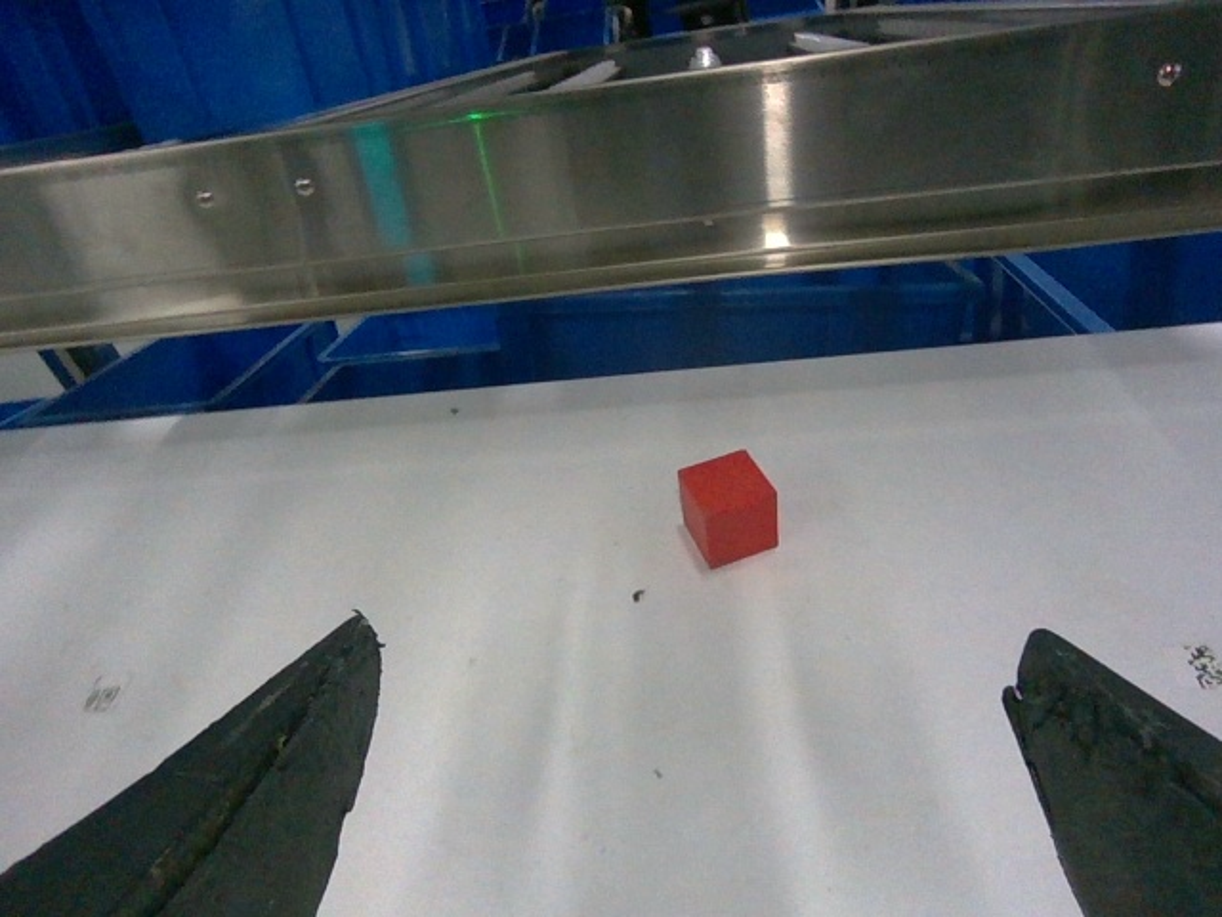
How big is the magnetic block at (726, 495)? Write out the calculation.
True size ≈ 4.7 cm
Opposite edges: (714, 458), (746, 554)
Size in the image = √((746 − 714)² + (554 − 458)²) = 101 px
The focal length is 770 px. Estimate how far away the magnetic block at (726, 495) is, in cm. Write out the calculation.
Distance = focal length × true size / size in the image = 770 × 4.7 / 101 = 35.8 cm
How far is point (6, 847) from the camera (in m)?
0.29
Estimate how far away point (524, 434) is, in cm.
46.0
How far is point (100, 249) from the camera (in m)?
0.42
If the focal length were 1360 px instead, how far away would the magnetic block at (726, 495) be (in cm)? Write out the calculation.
Distance = focal length × true size / size in the image = 1360 × 4.7 / 101 = 63.3 cm
